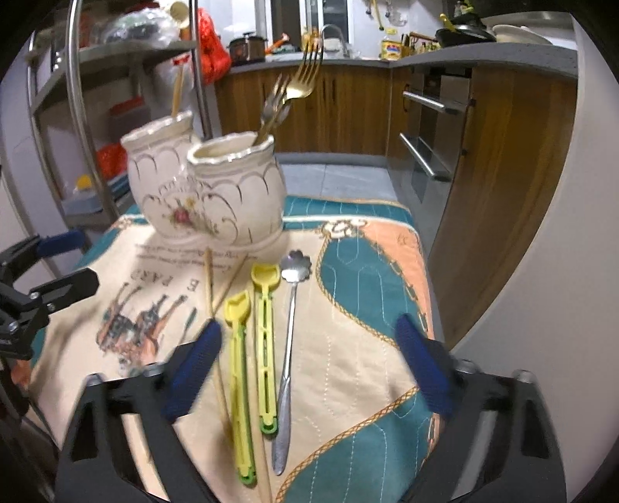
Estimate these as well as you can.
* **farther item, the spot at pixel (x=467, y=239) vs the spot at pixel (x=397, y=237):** The spot at pixel (x=467, y=239).
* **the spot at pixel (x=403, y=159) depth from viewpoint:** 1078 mm.
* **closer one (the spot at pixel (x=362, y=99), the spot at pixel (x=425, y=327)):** The spot at pixel (x=425, y=327).
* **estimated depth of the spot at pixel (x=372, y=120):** 1367 mm.
